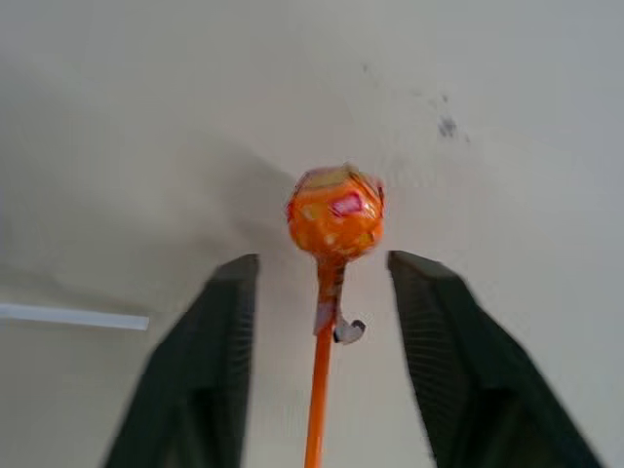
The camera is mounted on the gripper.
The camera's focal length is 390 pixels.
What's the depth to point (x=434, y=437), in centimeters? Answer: Its depth is about 7.3 centimeters.
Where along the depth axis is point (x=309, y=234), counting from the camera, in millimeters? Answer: Estimated at 97 millimeters.
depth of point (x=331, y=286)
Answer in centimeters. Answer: Roughly 10.4 centimeters from the viewpoint.
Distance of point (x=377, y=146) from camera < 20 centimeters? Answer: yes
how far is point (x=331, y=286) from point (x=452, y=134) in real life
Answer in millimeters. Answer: About 81 millimeters.
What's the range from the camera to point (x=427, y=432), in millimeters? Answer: Looks like 75 millimeters.
